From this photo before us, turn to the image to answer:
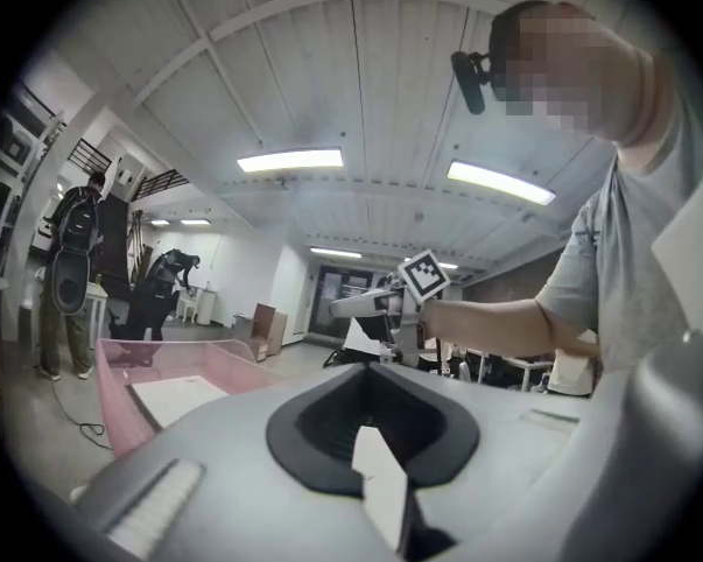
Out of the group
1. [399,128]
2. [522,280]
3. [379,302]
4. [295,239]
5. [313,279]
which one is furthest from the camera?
[313,279]

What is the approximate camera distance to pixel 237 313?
133.69 inches

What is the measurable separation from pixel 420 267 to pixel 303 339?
17.633 ft

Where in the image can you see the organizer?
[125, 362]

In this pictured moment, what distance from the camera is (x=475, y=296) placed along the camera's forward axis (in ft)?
14.241

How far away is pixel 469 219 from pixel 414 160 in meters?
1.490

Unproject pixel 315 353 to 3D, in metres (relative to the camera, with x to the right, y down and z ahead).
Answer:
(-0.909, 1.821, 4.178)

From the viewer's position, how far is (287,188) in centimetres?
205.5

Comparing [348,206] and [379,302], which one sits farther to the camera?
[348,206]

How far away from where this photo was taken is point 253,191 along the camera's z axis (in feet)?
8.048

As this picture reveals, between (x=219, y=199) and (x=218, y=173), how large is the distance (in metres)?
0.572

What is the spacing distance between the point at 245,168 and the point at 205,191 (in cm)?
157.5

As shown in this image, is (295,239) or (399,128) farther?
(295,239)

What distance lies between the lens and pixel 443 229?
293.5 centimetres

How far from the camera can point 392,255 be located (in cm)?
421.4

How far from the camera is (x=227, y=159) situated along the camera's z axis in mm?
1983

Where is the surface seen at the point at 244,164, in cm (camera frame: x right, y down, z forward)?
(-121.0, -129.0, 158.8)

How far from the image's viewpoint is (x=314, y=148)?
4.517ft
